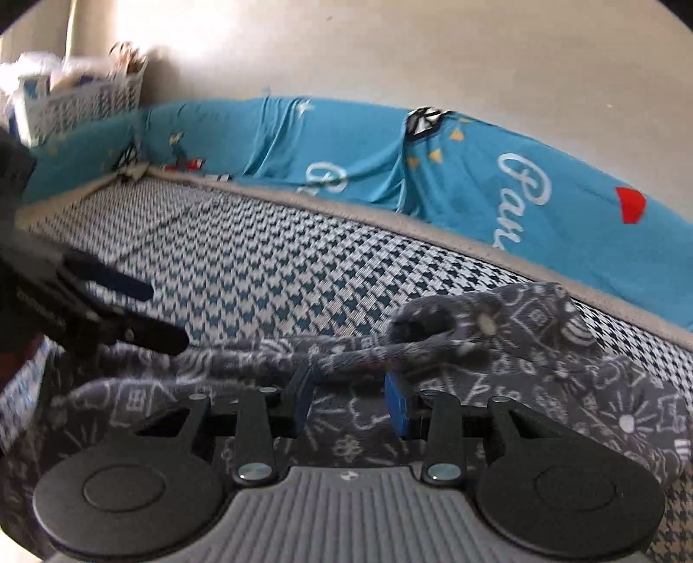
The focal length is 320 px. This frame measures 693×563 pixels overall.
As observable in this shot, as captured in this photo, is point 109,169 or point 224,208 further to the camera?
point 109,169

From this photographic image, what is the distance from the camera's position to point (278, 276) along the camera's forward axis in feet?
1.105

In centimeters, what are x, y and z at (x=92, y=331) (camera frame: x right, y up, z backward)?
(-10.6, -1.3, -10.2)

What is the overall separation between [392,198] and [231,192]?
0.277m

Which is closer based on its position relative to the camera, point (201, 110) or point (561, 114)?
point (561, 114)

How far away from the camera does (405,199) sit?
1.416 ft

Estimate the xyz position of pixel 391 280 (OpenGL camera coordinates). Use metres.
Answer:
(0.045, 0.020, -0.341)

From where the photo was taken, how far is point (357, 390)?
203mm

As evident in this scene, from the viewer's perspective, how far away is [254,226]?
0.422 meters

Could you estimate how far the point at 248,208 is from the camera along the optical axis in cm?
47.1

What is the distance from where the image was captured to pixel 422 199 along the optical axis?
0.427 m

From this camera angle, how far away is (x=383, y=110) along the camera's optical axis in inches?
16.81

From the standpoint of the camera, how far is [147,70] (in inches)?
24.84

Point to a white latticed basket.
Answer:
(87, 104)

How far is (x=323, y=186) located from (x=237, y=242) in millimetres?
177

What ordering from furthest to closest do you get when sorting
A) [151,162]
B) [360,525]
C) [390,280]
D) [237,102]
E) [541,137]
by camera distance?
[151,162] > [237,102] > [541,137] > [390,280] > [360,525]

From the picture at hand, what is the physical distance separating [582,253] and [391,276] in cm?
27.5

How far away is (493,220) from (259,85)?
542 mm
